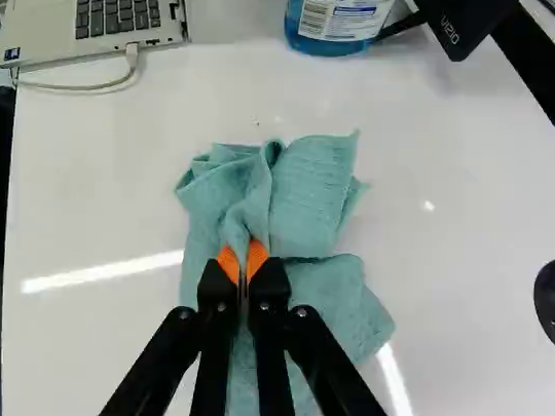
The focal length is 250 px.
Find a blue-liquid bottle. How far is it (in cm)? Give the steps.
Location: (338, 11)
Edges: (288, 4), (392, 4)
Size in pixels = 392 - 288 = 104 px
True size ≈ 10.5 cm
Distance = focal length · true size / size in pixels = 250 · 10.5 / 104 = 25.2 cm
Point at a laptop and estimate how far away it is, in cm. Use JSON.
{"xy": [77, 4], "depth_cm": 30.1}
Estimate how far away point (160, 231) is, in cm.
22.7
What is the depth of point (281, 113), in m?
0.271
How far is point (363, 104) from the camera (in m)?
0.276
